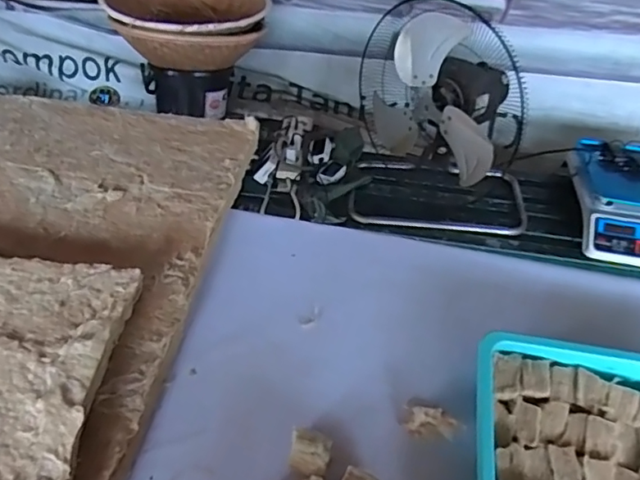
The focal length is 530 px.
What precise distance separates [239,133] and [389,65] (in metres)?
0.60

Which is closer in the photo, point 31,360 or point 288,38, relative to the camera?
point 31,360

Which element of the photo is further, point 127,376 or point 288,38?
point 288,38

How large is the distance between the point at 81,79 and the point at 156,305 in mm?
1414

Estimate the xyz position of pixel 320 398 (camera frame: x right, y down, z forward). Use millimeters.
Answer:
(-1, 172, 578)

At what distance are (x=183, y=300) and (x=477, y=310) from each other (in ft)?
1.17

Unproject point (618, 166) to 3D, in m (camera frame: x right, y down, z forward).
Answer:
(0.704, -0.175, 1.298)

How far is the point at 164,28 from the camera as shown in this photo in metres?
1.20

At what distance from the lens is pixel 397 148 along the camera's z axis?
4.104 ft

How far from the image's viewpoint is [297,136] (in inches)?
52.49

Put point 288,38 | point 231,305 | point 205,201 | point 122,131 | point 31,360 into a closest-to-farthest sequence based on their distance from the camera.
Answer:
point 31,360, point 231,305, point 205,201, point 122,131, point 288,38

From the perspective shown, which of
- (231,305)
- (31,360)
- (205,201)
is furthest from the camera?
(205,201)

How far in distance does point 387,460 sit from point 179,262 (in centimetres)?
32.4

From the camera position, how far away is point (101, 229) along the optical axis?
0.67 meters

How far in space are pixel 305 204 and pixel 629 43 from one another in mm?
918

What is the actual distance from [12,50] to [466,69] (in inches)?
59.38

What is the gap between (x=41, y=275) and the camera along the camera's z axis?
0.59 metres

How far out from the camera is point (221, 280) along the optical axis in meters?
0.65

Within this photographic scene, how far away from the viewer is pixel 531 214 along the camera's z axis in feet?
4.25

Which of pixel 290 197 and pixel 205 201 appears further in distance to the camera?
pixel 290 197

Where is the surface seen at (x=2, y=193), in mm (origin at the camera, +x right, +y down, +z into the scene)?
(-449, -65, 711)

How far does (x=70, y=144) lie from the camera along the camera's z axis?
0.77 m

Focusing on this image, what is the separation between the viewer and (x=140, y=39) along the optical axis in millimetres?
1213
